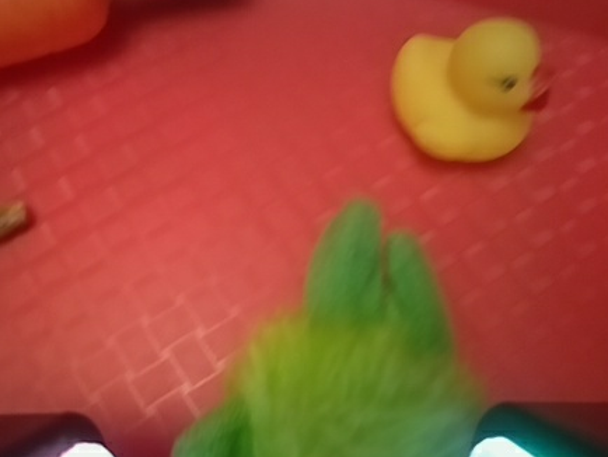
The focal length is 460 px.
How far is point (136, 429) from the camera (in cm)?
9.0
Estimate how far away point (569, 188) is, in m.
0.109
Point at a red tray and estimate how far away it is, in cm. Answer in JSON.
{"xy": [182, 153], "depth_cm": 10.6}
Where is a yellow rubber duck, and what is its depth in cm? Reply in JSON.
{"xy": [465, 91], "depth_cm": 9.4}
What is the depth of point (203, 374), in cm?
9.3
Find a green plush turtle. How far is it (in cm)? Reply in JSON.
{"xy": [341, 428], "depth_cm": 6.5}
